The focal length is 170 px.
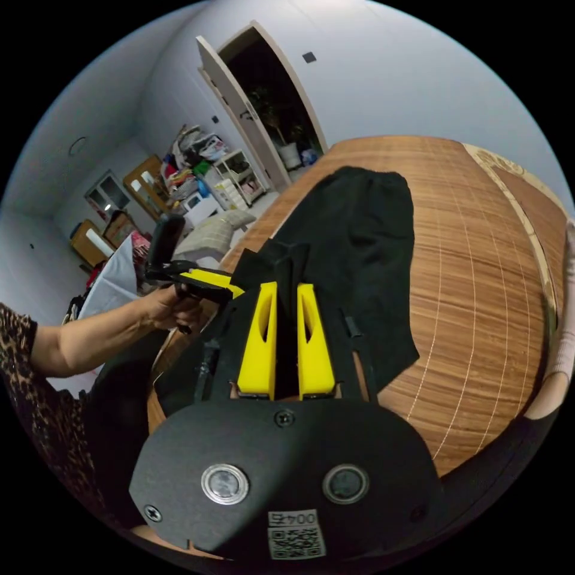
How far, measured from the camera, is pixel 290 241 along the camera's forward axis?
39.0 centimetres

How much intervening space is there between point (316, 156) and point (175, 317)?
402.8 cm

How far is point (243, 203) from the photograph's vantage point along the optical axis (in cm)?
256.0

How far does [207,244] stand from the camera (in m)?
0.875

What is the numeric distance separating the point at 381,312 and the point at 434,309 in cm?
9.8

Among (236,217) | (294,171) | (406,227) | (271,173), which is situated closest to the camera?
(406,227)

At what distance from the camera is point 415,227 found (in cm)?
30.2

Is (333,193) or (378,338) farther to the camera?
(333,193)

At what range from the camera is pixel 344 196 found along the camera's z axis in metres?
0.369

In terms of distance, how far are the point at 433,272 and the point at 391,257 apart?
92mm

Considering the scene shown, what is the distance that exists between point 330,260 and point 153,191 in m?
5.273

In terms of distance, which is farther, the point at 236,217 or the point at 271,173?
the point at 271,173

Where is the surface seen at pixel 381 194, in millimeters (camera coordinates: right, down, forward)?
(221, -230, 324)

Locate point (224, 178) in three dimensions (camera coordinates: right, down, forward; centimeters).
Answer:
(-104.3, -181.8, 222.7)

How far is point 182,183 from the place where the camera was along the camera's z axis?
79.82 inches

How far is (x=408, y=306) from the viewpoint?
22.3cm

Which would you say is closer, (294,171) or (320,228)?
(320,228)

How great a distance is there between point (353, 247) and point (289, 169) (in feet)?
12.331

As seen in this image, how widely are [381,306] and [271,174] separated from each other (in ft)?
9.275

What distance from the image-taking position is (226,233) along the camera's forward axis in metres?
0.938

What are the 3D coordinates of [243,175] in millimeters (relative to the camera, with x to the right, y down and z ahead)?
(-744, -1884, 2306)

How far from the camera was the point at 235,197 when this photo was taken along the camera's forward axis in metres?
2.416

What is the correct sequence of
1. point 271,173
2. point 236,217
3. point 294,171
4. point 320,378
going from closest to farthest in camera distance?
point 320,378 < point 236,217 < point 271,173 < point 294,171
